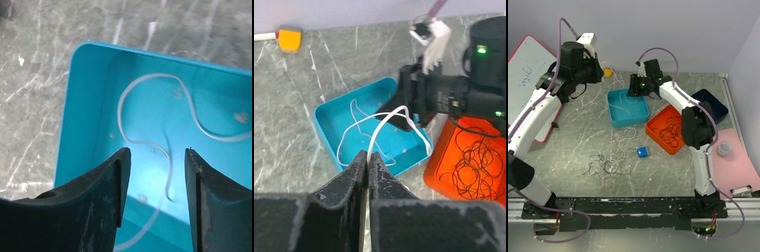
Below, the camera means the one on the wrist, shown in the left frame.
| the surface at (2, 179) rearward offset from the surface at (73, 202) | 0.337 m |
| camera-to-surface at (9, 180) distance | 0.391 m |
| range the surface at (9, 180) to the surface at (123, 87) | 0.258 m |
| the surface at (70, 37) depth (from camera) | 0.291 m |
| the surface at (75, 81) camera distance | 0.222 m |
